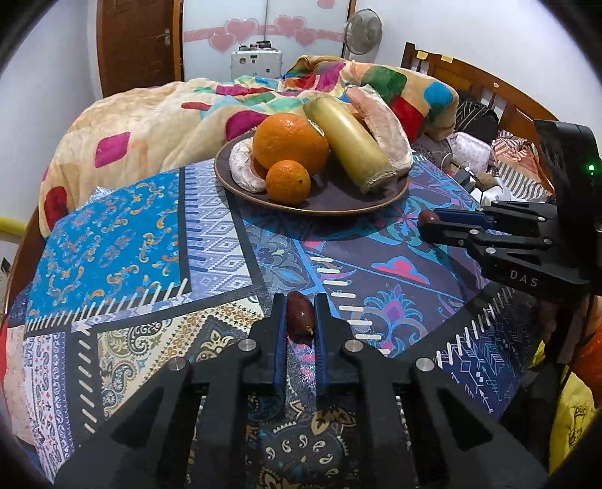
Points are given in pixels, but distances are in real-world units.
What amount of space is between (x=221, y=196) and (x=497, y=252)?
0.213m

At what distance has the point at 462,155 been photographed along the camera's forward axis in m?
0.714

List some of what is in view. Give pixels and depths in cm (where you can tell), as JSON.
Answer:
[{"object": "dark red small fruit", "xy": [300, 317], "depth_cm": 11.6}, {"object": "colourful blanket", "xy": [151, 120], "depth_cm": 37.8}, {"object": "patterned cloth", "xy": [132, 233], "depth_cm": 16.0}, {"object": "fan", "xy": [363, 30]}, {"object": "brown plate", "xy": [339, 204]}]

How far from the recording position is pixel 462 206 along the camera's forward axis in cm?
21.3

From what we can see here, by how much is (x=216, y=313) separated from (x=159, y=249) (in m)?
0.074

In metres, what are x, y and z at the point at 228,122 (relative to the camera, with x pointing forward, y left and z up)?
(0.361, 0.133, 0.216)

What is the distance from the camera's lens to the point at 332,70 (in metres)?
0.682

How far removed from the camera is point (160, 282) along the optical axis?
133 mm

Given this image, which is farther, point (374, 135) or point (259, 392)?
point (374, 135)

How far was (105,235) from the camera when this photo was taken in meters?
0.155

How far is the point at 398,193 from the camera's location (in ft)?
0.590

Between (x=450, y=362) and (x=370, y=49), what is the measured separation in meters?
2.025

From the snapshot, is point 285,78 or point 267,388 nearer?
point 267,388

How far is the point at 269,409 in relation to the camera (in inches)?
3.47

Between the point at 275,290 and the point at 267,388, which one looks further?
the point at 275,290

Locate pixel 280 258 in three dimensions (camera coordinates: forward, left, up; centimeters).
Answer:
(15.3, 1.4, -1.0)

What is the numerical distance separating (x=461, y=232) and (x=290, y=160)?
0.137 meters

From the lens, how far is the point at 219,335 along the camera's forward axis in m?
0.114
